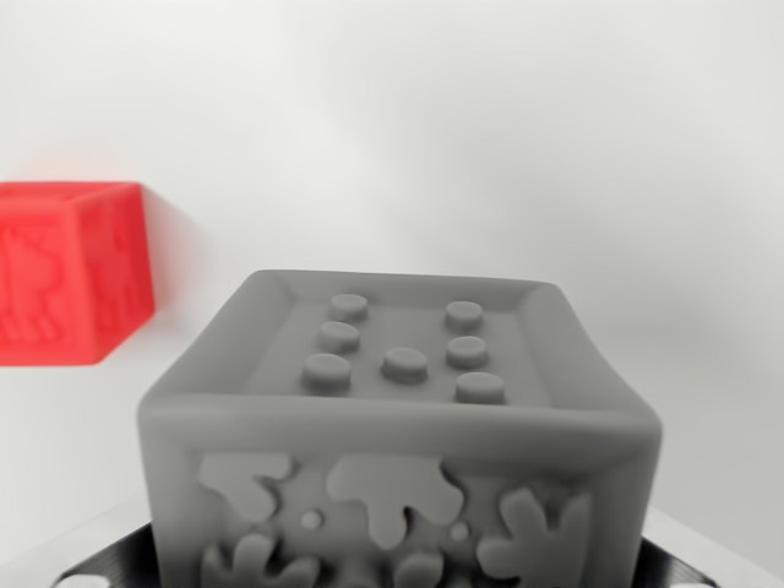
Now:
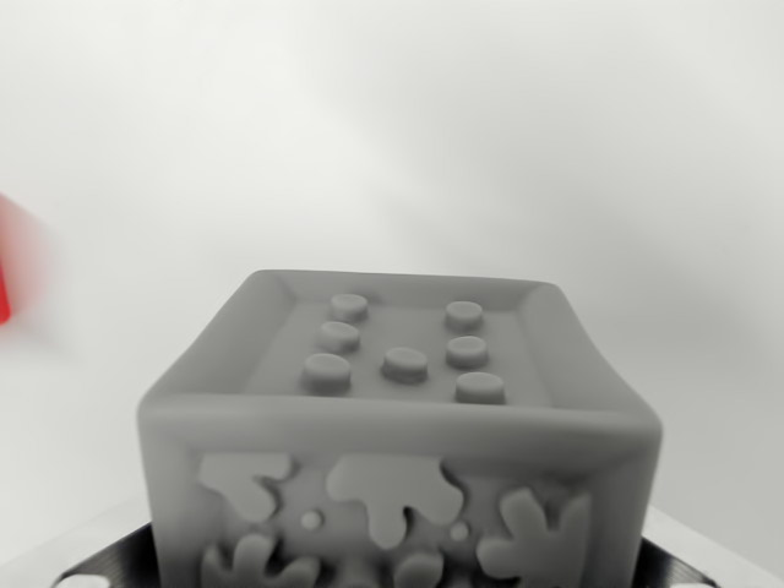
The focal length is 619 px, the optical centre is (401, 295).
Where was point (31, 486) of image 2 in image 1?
hidden
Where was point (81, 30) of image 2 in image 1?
[248, 36]
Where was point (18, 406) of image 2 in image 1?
hidden
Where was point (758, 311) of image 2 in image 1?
out of view
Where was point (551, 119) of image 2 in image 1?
[695, 131]
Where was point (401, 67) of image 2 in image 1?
[553, 79]
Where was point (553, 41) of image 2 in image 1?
[702, 56]
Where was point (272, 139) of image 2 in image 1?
[423, 145]
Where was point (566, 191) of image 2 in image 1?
[704, 201]
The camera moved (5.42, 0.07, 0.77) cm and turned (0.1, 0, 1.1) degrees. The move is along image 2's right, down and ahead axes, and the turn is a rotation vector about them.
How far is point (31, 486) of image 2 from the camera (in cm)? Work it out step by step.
Same point in image 1: hidden, so can't triangulate
Estimated depth ≈ 26.7 cm
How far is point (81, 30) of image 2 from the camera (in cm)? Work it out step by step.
Same point in image 1: (248, 36)
Lens distortion: small
Without the rotation = (248, 36) rotated by (-0.1, 0, -1.1) degrees = (243, 40)
Shift in x = 243 − 81 = 162 px
Pixels from centre = 243 − 401 = -158 px
Depth = (focal length × move right − pixels from centre × move ahead) ÷ shift = (619 × 5.42 − (-158) × 0.77) ÷ 162 = (3354.98 − (-121.66)) ÷ 162 = 3476.64 ÷ 162 = 21.5 cm
